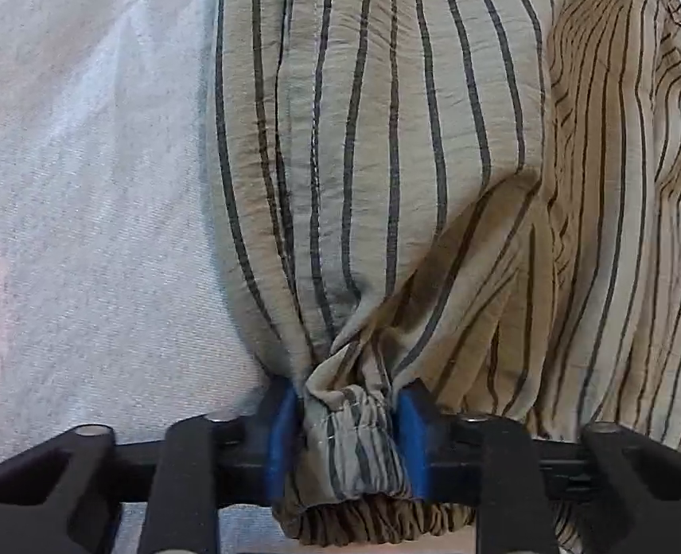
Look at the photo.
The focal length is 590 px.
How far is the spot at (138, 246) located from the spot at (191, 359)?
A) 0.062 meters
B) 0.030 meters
B)
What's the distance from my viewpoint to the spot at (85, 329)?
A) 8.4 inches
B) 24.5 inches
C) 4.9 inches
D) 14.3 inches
C)
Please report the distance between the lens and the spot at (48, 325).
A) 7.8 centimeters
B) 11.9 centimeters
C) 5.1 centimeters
B)
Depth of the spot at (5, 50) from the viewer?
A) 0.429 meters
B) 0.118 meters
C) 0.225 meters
B)
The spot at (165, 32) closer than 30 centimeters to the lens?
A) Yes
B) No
A)
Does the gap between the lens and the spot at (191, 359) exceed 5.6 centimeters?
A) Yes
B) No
A)
